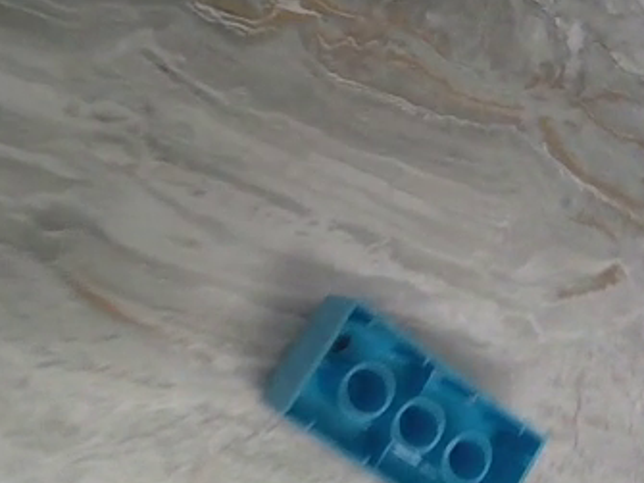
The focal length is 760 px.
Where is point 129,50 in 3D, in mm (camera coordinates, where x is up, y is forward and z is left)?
(45, 178, 45)

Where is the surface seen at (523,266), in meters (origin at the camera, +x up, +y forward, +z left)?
(-0.007, 0.213, -0.057)

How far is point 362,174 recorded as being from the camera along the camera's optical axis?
197 millimetres

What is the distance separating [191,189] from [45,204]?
34 millimetres

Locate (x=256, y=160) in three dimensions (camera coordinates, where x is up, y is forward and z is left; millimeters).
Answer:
(20, 188, 16)

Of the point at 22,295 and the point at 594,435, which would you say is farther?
the point at 594,435

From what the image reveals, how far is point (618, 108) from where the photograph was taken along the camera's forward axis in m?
0.224

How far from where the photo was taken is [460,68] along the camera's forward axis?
0.678 feet

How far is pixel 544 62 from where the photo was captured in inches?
8.48

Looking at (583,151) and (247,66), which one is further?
(583,151)

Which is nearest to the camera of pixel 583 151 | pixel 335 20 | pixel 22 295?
pixel 22 295

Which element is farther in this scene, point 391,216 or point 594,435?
point 594,435

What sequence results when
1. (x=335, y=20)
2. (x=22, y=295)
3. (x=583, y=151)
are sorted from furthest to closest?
(x=583, y=151) → (x=335, y=20) → (x=22, y=295)

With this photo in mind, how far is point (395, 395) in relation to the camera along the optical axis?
0.590 feet

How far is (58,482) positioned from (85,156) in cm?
7.5

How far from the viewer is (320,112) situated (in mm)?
193

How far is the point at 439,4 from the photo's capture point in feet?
0.672

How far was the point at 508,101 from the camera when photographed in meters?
0.211

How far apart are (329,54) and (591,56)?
8.1cm

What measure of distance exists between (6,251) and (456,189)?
0.376 feet

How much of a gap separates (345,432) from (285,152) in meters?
0.070

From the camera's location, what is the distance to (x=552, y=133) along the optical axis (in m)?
0.216

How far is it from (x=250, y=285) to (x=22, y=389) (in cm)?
5.8
